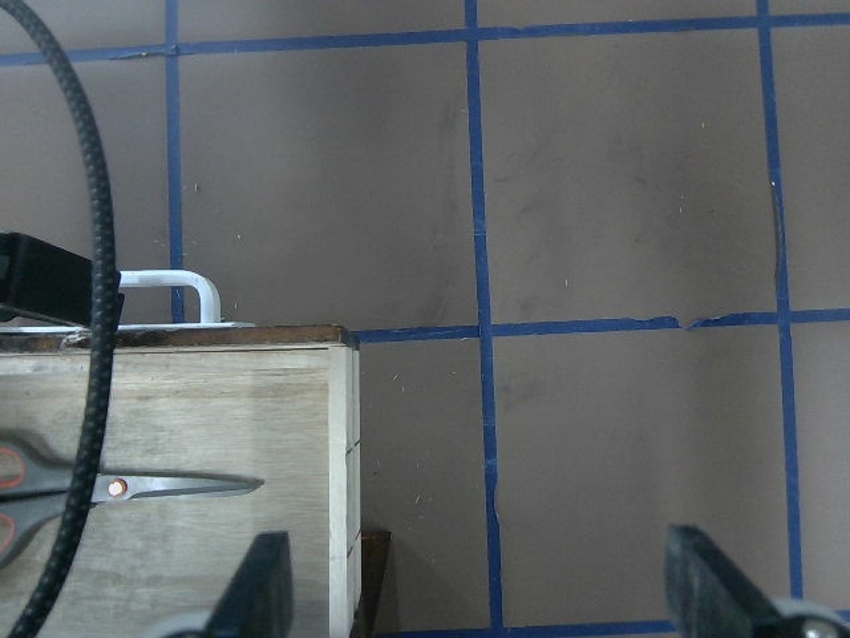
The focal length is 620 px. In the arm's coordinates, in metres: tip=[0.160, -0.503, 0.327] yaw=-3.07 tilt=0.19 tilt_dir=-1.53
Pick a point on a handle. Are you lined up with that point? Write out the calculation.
Handle: pixel (24, 515)
Spot straight below the gripper: (446, 431)
Error right in the picture ≈ -0.248 m
Error up in the picture ≈ -0.032 m
Picture right, in the arm's axes = (cos(yaw), sin(yaw)) = (cos(-3.07), sin(-3.07)) = (-0.997, -0.072)
Picture up, in the arm's axes = (-sin(yaw), cos(yaw)) = (0.072, -0.997)
Move = error right × picture right + error up × picture up = -0.248 × (-0.997, -0.072) + (-0.032) × (0.072, -0.997) = (0.245, 0.050) m
Target = tip + move = (0.160, -0.503) + (0.245, 0.050) = (0.405, -0.453) m
Distance to move = √(0.245² + 0.050²) = 0.250 m
Lined up (within 0.02 m)? 0.250 ≥ 0.02, so no
